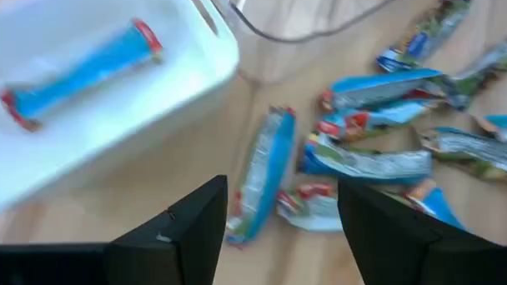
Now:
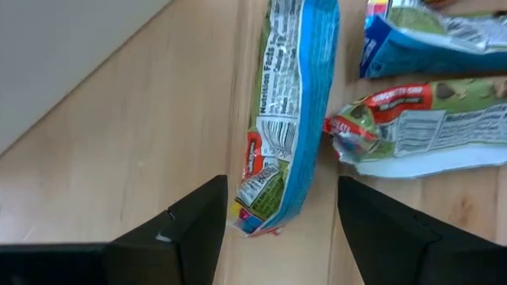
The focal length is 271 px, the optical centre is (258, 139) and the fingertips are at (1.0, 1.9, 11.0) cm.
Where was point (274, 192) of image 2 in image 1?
[246, 225]
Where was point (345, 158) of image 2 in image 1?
[283, 214]
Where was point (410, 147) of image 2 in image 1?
[319, 214]
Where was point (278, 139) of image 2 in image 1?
[251, 198]
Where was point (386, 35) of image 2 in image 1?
[312, 157]
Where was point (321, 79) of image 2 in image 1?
[277, 171]
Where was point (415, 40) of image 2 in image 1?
[324, 163]
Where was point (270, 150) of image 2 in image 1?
[247, 203]
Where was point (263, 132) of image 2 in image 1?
[245, 193]
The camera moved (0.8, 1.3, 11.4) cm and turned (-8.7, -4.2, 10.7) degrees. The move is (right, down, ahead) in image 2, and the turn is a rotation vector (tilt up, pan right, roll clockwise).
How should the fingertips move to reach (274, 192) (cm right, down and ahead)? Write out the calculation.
Same point in image 1: (246, 225)
Lens distortion: small
Corrected for the turn = (246, 225) rotated by (8.7, 4.2, -10.7) degrees = (278, 181)
Parallax in y = 181 − 192 = -11 px
Pixels from centre = 181 − 139 = 42 px
Depth = (focal length × move down − pixels from centre × move ahead) ÷ parallax = (271 × 1.3 − 42 × 11.4) ÷ (-11) = (352.3 − 478.8) ÷ (-11) = -126.5 ÷ (-11) = 11.5 cm
Right of the camera = (x − centre x) × depth ÷ focal length = (274 − 258) × 11.5 ÷ 271 = 0.7 cm
Down from the camera = (y − centre y) × depth ÷ focal length = (192 − 139) × 11.5 ÷ 271 = 2.2 cm
From the fingertips = (right, down, depth) − fingertips = (0.7, 2.2, 11.5) − (1.0, 1.9, 11.0) = (-0.3, 0.3, 0.5) cm
Would closing now pinch that exact spot? yes
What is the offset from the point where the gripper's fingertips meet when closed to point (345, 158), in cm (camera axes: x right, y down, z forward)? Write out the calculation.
Same point in image 1: (283, 214)
Lens distortion: small
Corrected for the turn = (283, 214) rotated by (8.7, 4.2, -10.7) degrees = (312, 164)
Parallax in x = 312 − 345 = -33 px
Pixels from centre = 312 − 258 = 54 px
Depth = (focal length × move right − pixels from centre × move ahead) ÷ parallax = (271 × 0.8 − 54 × 11.4) ÷ (-33) = (216.8 − 615.6) ÷ (-33) = -398.8 ÷ (-33) = 12.1 cm
Right of the camera = (x − centre x) × depth ÷ focal length = (345 − 258) × 12.1 ÷ 271 = 3.9 cm
Down from the camera = (y − centre y) × depth ÷ focal length = (158 − 139) × 12.1 ÷ 271 = 0.8 cm
From the fingertips = (right, down, depth) − fingertips = (3.9, 0.8, 12.1) − (1.0, 1.9, 11.0) = (2.9, -1.1, 1.1) cm
Would closing now pinch that exact spot? maybe
